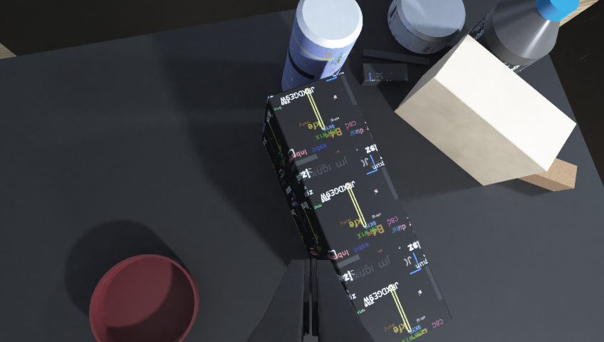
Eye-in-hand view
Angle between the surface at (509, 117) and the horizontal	0 deg
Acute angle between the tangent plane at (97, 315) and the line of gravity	3 deg
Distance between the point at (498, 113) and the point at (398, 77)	12 centimeters
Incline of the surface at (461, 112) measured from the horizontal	90 deg
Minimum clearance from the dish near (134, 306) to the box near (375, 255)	11 centimeters
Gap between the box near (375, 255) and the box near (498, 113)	9 centimeters
